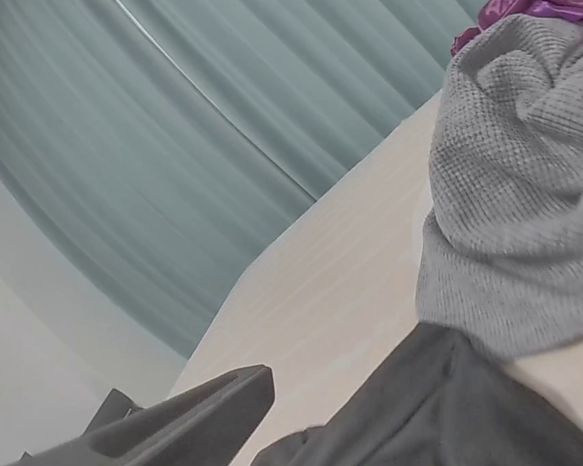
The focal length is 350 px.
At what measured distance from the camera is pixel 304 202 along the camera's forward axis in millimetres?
1639

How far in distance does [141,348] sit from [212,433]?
2.777 m

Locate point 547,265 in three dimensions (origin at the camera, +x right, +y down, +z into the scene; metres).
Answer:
(0.099, 0.016, 0.116)

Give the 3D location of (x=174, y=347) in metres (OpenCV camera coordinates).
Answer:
(-0.879, 0.820, 2.660)

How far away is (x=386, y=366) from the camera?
0.613 feet

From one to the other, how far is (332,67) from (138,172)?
1.160 meters

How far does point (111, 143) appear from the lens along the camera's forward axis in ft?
6.073

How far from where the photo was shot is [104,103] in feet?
5.711

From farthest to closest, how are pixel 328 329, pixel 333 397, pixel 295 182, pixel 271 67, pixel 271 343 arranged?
pixel 295 182, pixel 271 67, pixel 271 343, pixel 328 329, pixel 333 397

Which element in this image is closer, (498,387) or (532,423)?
(532,423)

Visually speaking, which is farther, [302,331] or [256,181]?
[256,181]

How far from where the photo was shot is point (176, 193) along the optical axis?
1.876 meters

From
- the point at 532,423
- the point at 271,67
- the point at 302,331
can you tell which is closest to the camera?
the point at 532,423

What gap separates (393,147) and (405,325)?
66.8 centimetres

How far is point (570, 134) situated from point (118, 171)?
6.966 feet

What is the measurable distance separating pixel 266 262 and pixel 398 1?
1030 mm

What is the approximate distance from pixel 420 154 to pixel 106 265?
7.676ft

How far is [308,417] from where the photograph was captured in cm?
28.6

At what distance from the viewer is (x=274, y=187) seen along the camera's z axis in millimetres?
1656

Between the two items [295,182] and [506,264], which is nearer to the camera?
[506,264]

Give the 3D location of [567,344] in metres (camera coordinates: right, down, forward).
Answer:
(0.116, 0.054, 0.121)

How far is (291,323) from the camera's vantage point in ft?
1.646

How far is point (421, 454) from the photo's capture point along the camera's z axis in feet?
0.472
